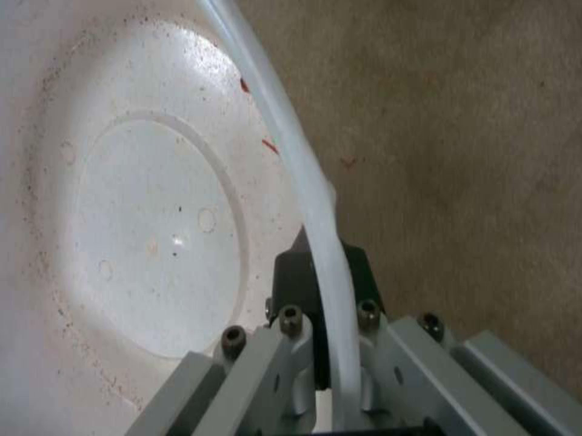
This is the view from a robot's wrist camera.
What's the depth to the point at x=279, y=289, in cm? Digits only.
11.2
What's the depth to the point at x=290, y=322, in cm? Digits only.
9.4
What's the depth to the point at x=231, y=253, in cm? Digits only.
17.8
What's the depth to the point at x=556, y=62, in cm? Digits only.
54.2
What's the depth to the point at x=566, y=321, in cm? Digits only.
60.6
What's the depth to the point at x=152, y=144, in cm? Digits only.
17.5
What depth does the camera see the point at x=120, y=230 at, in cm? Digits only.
19.0
